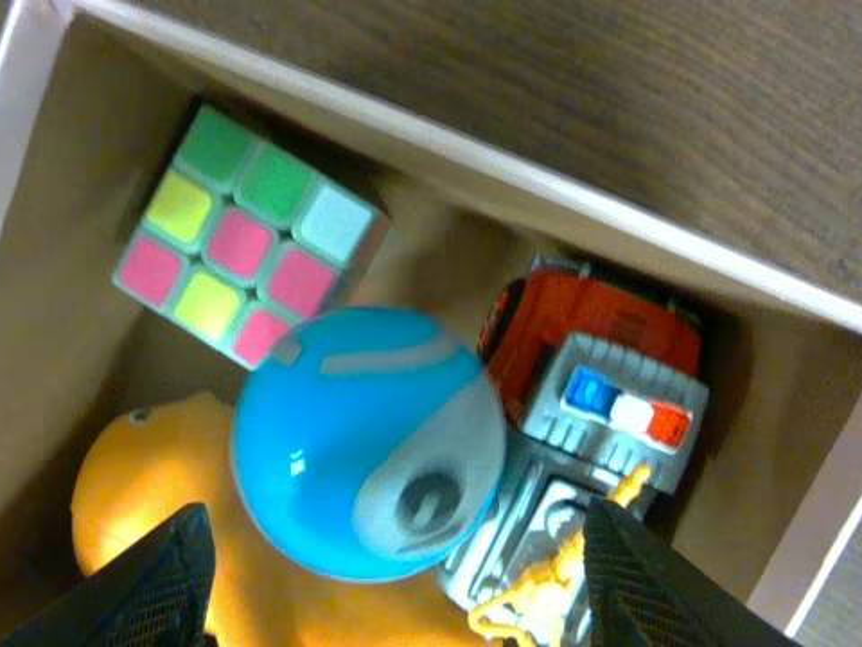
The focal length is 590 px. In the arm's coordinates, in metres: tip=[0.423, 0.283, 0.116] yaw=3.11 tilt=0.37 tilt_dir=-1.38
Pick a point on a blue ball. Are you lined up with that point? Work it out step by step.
Blue ball: pixel (370, 414)
Where the gripper would land: (391, 486)
Gap right in the image ≈ -0.004 m
Gap up in the image ≈ 0.014 m
Image right, in the arm's axes = (cos(yaw), sin(yaw)) = (cos(3.11), sin(3.11)) = (-1.000, 0.032)
Image up, in the arm's axes = (-sin(yaw), cos(yaw)) = (-0.032, -1.000)
Move = gap right · image right + gap up · image up = -0.004 · (-1.000, 0.032) + 0.014 · (-0.032, -1.000) = (0.004, -0.014) m
Goal = tip + move = (0.423, 0.283) + (0.004, -0.014) = (0.427, 0.269) m
Distance to move = √(0.004² + (-0.014)²) = 0.015 m
Lined up (within 0.02 m)? 0.015 < 0.02, so yes
